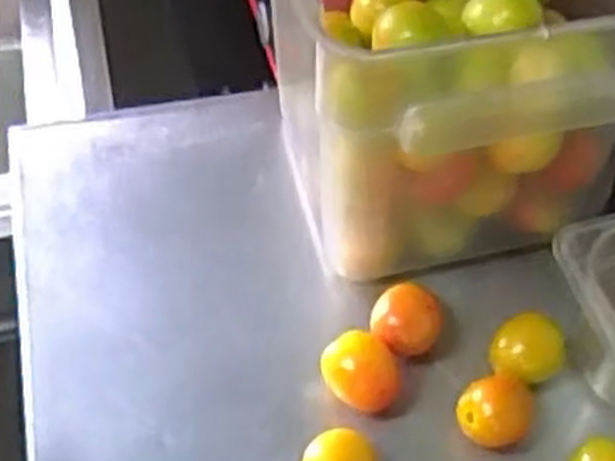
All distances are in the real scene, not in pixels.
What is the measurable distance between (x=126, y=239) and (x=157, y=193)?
4.2cm

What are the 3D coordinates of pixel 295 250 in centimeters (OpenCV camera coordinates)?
(-0.7, 1.3, 68.9)

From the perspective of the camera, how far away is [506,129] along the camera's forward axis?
530mm

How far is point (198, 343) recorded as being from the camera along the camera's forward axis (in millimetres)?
659

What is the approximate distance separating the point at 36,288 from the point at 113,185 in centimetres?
9.7

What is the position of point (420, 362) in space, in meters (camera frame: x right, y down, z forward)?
(0.072, 0.082, 0.646)

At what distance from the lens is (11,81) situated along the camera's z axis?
1.380 meters

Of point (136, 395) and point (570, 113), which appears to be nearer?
point (570, 113)

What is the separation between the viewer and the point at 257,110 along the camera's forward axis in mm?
770

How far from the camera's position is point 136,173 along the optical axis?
730 millimetres

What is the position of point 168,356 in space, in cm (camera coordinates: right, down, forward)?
(-8.5, 7.7, 65.2)

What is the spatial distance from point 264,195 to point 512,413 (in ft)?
0.750

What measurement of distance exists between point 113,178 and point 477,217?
10.25 inches

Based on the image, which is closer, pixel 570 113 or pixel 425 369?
pixel 570 113

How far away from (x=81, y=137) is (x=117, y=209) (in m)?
0.071

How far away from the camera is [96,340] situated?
650 mm

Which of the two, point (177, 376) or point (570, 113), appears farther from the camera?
point (177, 376)

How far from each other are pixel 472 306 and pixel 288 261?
0.126 metres

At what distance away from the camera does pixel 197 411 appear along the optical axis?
0.631 m

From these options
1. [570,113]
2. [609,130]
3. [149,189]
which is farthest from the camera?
[149,189]

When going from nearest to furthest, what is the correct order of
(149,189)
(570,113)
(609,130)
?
(570,113)
(609,130)
(149,189)

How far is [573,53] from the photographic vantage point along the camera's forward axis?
21.54 inches

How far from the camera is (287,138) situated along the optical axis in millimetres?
732
